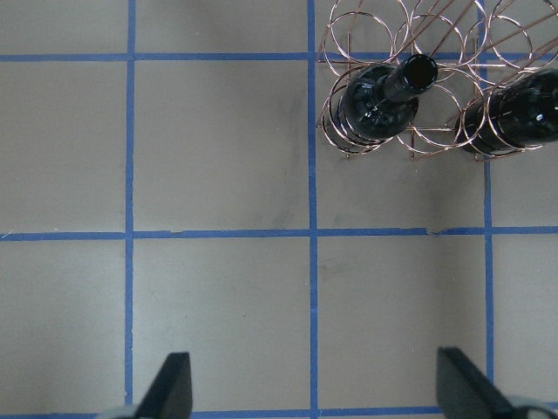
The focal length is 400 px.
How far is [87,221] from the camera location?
533 millimetres

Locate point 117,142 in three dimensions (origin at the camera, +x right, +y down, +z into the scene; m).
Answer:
(-0.222, -0.085, 0.536)

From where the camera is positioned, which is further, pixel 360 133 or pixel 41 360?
pixel 41 360

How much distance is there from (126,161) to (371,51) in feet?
1.187

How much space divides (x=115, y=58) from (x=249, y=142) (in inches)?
8.36

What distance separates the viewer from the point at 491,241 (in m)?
0.546

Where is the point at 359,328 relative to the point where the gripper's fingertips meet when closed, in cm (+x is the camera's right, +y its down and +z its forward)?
(9.0, 10.3, 37.9)

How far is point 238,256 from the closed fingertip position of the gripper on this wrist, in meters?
0.384

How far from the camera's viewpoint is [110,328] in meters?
0.531

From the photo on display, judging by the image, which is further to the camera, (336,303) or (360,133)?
(336,303)

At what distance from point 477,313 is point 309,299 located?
0.229m

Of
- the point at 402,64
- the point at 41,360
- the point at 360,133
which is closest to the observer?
the point at 402,64

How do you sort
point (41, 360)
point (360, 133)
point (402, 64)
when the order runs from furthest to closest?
point (41, 360) > point (360, 133) > point (402, 64)

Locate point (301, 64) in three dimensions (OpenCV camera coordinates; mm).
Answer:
(23, -193, 545)

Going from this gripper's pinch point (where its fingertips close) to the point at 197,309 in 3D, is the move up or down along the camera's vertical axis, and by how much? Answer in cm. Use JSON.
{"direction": "down", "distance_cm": 7.6}

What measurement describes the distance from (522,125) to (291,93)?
0.278m

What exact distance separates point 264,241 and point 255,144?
0.428 ft

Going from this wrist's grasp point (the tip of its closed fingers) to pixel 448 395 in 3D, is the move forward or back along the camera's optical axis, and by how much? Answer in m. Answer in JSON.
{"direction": "back", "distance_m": 0.024}

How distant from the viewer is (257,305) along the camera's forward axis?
53.6 centimetres

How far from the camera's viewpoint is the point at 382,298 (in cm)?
54.1

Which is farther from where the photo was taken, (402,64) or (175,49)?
(175,49)

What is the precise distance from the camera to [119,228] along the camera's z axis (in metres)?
0.534

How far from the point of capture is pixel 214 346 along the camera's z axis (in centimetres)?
53.4

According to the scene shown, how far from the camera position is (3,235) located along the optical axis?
20.87 inches

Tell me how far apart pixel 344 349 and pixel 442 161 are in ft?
0.935

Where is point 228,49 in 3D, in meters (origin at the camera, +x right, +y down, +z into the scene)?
(-0.074, -0.212, 0.542)

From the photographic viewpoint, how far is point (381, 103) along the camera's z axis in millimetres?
367
